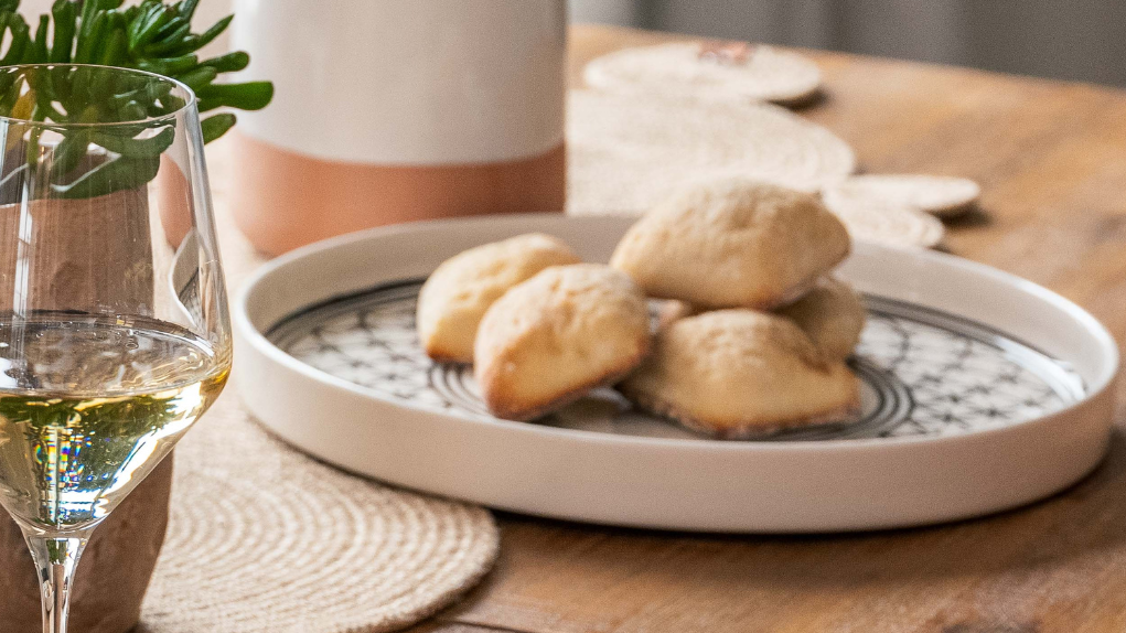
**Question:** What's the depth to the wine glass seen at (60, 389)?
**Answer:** About 103cm.

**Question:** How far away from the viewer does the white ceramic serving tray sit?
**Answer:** Approximately 134cm.

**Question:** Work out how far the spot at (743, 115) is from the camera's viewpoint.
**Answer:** 185cm.

